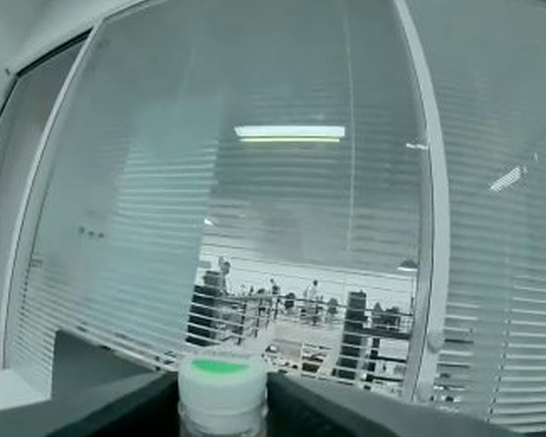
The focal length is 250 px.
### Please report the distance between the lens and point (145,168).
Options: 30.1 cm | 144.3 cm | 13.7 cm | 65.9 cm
65.9 cm

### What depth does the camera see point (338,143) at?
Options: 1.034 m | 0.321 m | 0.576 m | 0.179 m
0.576 m

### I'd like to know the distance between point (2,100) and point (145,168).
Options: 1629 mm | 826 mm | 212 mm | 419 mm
1629 mm

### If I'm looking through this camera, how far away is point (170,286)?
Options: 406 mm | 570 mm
570 mm

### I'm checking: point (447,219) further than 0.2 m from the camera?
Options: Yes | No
Yes

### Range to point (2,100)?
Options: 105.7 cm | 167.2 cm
105.7 cm

